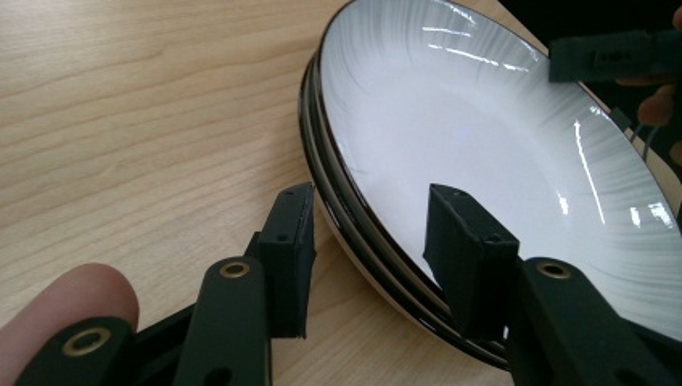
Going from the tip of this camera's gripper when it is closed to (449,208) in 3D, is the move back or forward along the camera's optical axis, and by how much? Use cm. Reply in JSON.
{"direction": "back", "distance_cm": 2.9}

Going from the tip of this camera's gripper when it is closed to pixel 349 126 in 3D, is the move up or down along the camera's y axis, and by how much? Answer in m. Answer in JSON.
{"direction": "up", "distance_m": 0.038}

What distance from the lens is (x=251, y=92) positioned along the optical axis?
0.17m

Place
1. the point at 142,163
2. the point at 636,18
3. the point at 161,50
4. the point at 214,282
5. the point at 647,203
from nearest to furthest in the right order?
the point at 214,282 → the point at 142,163 → the point at 161,50 → the point at 647,203 → the point at 636,18

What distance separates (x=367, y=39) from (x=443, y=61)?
0.183 ft

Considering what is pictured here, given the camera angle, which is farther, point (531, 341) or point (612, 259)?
point (612, 259)

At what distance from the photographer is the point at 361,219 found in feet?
0.31

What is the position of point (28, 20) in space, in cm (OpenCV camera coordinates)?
(-12.6, -7.0, 14.0)

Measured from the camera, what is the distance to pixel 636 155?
19.7 cm

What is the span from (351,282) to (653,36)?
0.19 meters

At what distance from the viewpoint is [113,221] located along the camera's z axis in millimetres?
117

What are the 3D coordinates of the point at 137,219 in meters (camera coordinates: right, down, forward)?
(-0.070, 0.009, 0.120)

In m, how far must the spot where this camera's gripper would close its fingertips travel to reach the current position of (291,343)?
0.05

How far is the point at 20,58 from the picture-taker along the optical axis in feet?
0.43

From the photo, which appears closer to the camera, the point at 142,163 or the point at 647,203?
the point at 142,163

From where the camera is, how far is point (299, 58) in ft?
0.63

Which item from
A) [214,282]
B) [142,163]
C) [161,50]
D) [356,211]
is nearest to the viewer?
[214,282]

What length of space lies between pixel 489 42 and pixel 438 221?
0.16 metres

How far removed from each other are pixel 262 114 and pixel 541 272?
0.13 m

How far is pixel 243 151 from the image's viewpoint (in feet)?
0.49

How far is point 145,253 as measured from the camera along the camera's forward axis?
0.12m

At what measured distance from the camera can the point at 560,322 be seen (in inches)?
2.16

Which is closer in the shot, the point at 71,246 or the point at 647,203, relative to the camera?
the point at 71,246

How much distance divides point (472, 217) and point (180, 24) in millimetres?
167

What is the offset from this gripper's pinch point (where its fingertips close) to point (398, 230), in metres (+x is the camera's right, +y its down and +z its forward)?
(0.013, 0.008, 0.028)

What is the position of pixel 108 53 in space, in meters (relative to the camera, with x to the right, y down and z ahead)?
(-0.099, -0.059, 0.147)
